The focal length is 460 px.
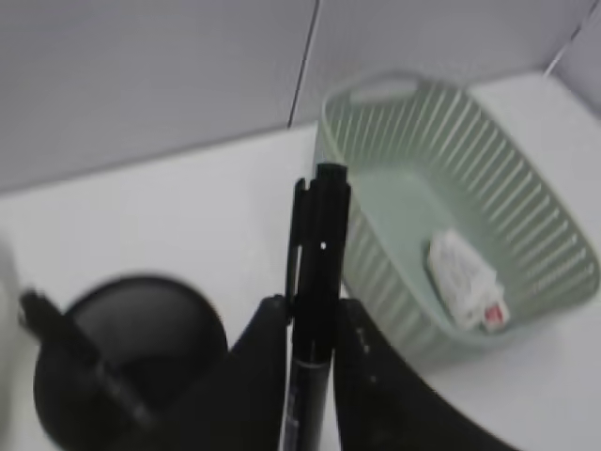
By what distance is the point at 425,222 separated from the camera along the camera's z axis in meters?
0.424

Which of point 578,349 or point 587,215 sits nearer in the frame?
point 578,349

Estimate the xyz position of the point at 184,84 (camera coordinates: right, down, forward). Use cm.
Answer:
(-9.1, -9.9, 36.5)

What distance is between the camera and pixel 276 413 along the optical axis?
0.090m

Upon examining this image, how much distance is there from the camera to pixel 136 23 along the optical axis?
30.9 centimetres

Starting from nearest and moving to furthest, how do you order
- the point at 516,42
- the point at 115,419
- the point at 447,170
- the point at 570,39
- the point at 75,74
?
the point at 115,419 → the point at 75,74 → the point at 447,170 → the point at 516,42 → the point at 570,39

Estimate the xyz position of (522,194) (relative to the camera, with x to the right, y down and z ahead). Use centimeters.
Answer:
(17.7, -1.3, 37.2)

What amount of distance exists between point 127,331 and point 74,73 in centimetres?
18.6

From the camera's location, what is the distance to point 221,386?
7.8 cm

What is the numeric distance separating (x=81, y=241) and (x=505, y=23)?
481 mm

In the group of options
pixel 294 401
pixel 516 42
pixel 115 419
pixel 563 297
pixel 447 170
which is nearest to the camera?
pixel 294 401

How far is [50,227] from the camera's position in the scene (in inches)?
13.74

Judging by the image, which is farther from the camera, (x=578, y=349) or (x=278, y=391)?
(x=578, y=349)

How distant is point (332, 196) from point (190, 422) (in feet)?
0.186

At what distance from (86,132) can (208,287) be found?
0.151 m

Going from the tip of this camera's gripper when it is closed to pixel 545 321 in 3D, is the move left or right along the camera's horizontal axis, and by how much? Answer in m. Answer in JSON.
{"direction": "right", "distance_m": 0.155}

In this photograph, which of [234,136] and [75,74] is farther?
[234,136]

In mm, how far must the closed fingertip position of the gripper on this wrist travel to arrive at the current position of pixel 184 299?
130

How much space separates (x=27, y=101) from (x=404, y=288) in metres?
0.276

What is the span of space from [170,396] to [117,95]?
8.88 inches

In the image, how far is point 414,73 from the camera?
0.386 meters

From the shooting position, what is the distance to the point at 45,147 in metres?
0.346

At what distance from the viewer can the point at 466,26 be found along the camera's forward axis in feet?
1.587

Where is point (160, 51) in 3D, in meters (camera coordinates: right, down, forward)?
(-0.100, -0.113, 0.332)

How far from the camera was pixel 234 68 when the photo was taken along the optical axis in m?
0.376

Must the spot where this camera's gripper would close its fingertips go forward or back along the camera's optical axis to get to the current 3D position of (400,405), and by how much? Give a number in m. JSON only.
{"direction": "back", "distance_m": 0.047}

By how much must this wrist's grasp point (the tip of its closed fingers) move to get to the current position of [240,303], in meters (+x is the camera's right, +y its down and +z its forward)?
(-0.047, 0.034, 0.222)
